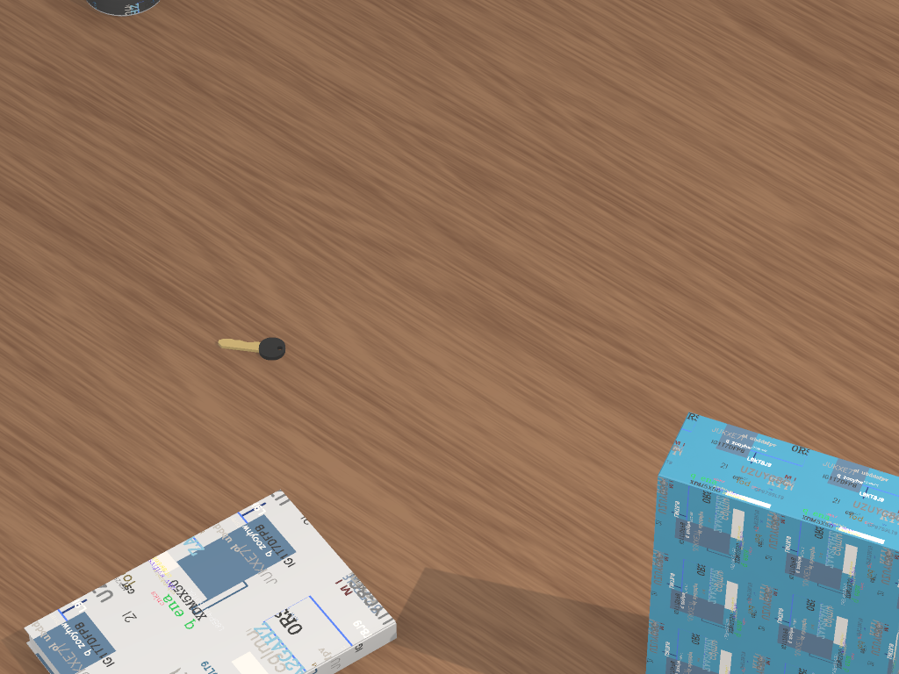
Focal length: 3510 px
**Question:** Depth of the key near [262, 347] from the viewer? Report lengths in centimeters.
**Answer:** Approximately 253 centimeters.

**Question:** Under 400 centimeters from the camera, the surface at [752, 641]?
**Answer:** Yes.

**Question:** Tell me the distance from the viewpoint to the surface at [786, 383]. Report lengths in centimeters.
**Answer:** Approximately 251 centimeters.

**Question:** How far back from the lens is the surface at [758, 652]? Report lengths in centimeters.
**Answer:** Approximately 226 centimeters.

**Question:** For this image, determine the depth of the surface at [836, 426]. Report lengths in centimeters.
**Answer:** Approximately 249 centimeters.

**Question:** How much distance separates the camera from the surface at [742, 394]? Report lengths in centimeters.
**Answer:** Approximately 251 centimeters.

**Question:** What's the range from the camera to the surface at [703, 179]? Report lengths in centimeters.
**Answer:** Approximately 265 centimeters.

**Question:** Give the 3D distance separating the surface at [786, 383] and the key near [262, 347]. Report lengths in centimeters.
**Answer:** Approximately 38 centimeters.

